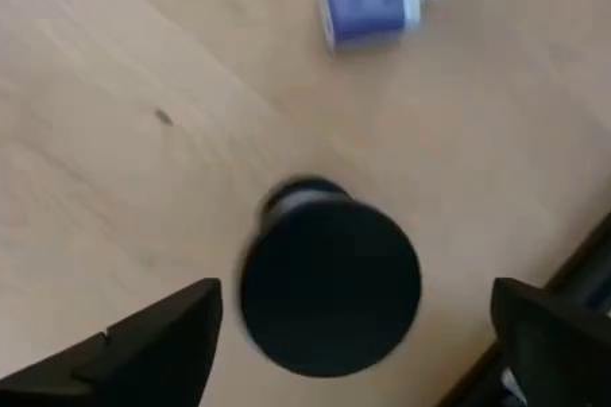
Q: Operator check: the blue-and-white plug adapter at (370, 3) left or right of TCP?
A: Right
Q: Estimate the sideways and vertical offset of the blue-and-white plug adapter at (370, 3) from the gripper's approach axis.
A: Right: 0.4 inches, up: 3.0 inches
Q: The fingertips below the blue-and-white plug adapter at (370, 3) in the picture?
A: Yes
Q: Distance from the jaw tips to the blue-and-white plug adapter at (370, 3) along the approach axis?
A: 3.6 inches
